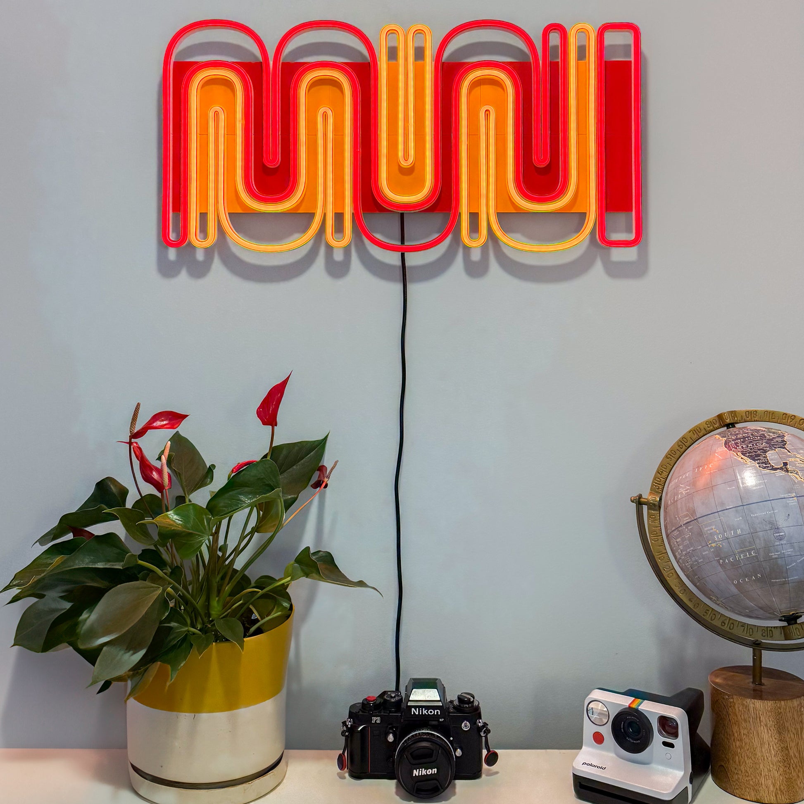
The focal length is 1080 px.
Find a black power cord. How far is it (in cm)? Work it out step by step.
Location: (400, 444)
Edge pixels: (397, 688), (403, 215)
Size in pixels = sqrt((403 - 397)^2 + (688 - 215)^2) = 473 px
True size ≈ 54.7 cm
Depth = focal length * true size / size in pixels = 1080 * 54.7 / 473 = 124.9 cm
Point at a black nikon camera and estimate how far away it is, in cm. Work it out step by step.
Location: (417, 738)
Edge pixels: (344, 738), (487, 738)
Size in pixels = 487 - 344 = 143 px
True size ≈ 14.9 cm
Depth = focal length * true size / size in pixels = 1080 * 14.9 / 143 = 112.5 cm
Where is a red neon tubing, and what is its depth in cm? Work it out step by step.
Location: (634, 135)
Edge pixels: (620, 248), (622, 22)
Size in pixels = sqrt((622 - 620)^2 + (248 - 22)^2) = 226 px
True size ≈ 25.5 cm
Depth = focal length * true size / size in pixels = 1080 * 25.5 / 226 = 121.9 cm
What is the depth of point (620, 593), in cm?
124.7
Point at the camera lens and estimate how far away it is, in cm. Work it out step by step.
Location: (424, 763)
Edge pixels: (423, 729), (426, 798)
Size in pixels = sqrt((426 - 423)^2 + (798 - 729)^2) = 69 px
True size ≈ 7.0 cm
Depth = focal length * true size / size in pixels = 1080 * 7.0 / 69 = 109.6 cm
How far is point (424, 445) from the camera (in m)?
1.250
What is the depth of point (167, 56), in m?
1.219
